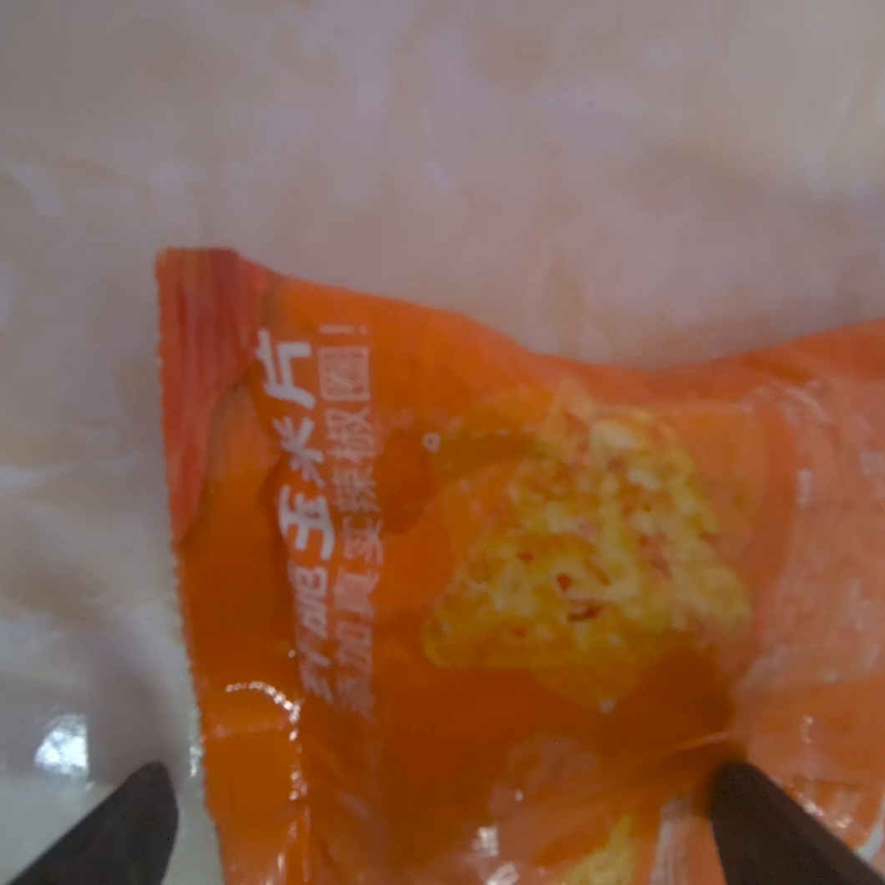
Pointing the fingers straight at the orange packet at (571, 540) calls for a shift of 2 cm to the right and 5 cm up.
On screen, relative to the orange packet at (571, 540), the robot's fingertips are lower.
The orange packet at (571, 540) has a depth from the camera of 7 cm.
